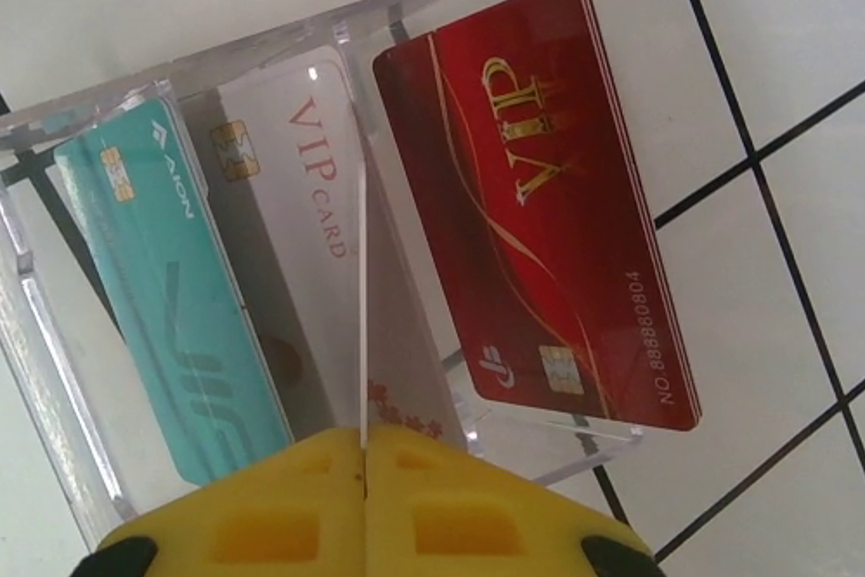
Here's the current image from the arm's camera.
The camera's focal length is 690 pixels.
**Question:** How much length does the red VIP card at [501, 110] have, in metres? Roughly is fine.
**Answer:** 0.08 metres

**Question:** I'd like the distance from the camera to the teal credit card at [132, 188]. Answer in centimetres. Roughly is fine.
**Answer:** 13 centimetres

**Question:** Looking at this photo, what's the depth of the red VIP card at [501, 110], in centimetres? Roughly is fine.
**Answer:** 13 centimetres

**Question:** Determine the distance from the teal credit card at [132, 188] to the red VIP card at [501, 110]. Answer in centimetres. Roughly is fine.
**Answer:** 7 centimetres

